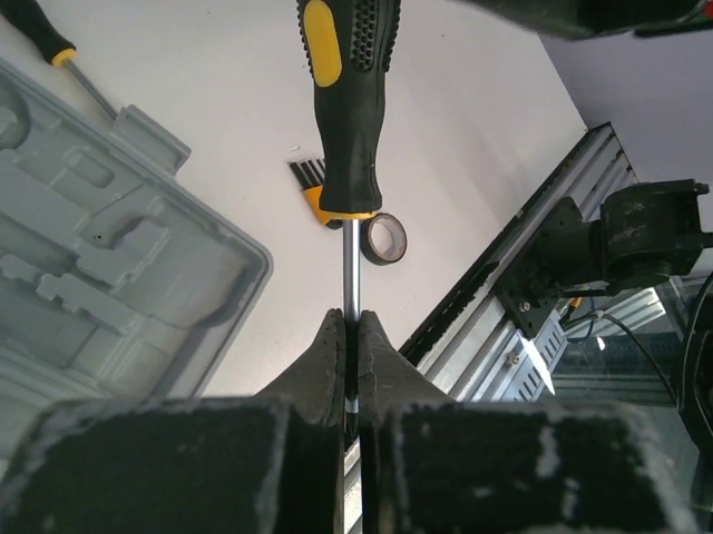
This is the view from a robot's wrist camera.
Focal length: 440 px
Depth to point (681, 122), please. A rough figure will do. The depth is 0.60m.
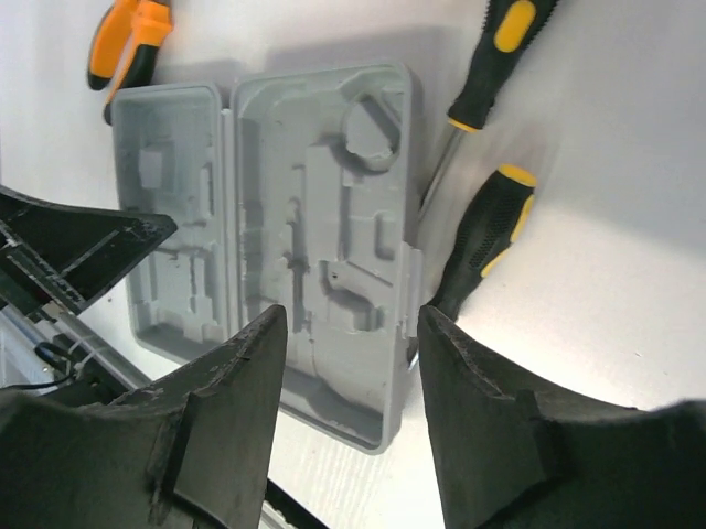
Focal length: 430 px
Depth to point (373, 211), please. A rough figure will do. The depth is 0.23m.
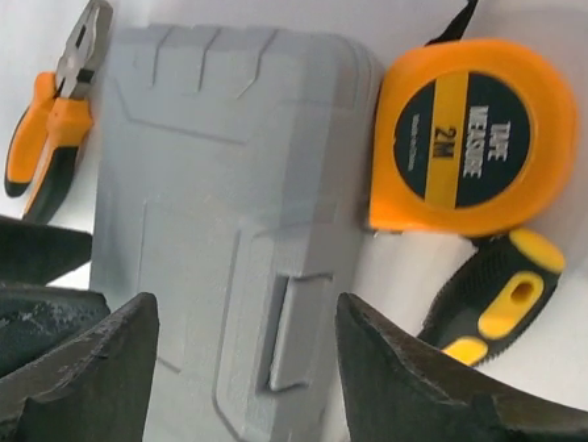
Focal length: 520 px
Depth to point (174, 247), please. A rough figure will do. The depth is 0.20m.
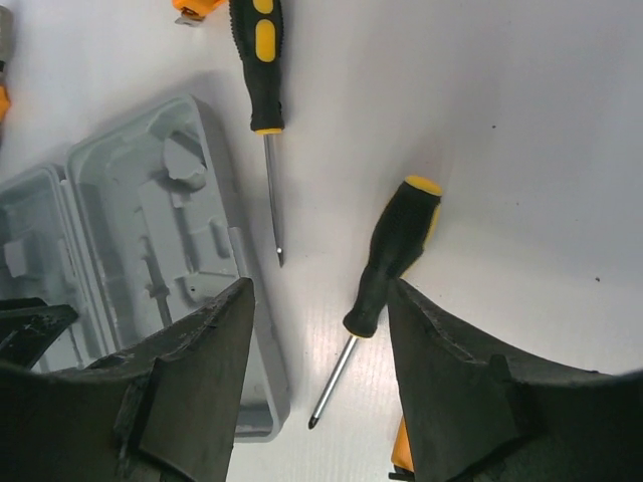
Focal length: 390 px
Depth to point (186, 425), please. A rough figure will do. The depth is 0.07m.
